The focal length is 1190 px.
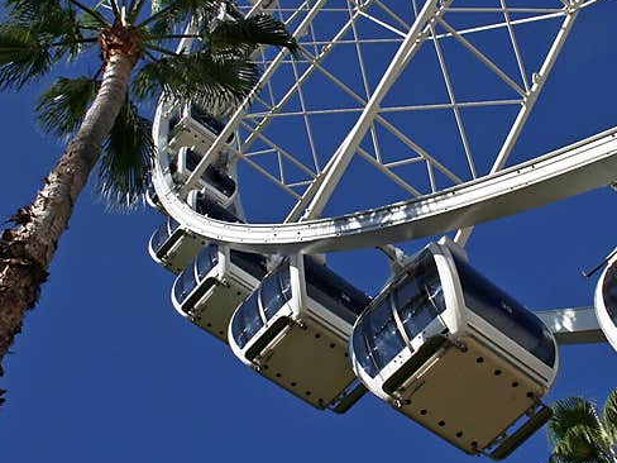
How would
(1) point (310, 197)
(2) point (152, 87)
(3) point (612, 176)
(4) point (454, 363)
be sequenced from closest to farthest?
(3) point (612, 176) → (4) point (454, 363) → (2) point (152, 87) → (1) point (310, 197)

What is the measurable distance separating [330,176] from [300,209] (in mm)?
3194

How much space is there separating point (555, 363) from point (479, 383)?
852mm

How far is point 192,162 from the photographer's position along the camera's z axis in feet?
78.5

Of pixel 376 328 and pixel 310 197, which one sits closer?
pixel 376 328

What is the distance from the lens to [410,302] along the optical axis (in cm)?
1207

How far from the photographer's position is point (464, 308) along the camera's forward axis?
37.7 ft

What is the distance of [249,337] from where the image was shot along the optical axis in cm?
1549

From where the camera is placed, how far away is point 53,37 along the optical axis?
13.2m

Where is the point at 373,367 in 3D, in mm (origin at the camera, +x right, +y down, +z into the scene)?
(665, 1388, 12118)

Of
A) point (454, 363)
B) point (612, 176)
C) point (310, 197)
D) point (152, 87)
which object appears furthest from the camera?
point (310, 197)

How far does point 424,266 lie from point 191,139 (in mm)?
13103

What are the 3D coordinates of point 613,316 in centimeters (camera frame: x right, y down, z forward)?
(270, 76, 1033)

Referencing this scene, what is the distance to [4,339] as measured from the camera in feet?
29.4

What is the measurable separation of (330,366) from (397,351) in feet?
11.1

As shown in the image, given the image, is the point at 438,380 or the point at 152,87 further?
the point at 152,87

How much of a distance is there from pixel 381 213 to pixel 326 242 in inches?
46.3

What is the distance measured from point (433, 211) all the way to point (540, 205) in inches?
47.8

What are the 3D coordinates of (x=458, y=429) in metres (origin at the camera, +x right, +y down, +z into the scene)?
(1.51, 2.00, 11.95)

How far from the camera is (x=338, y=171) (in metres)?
13.3

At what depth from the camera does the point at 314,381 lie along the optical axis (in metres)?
15.4

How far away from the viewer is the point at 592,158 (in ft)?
31.4
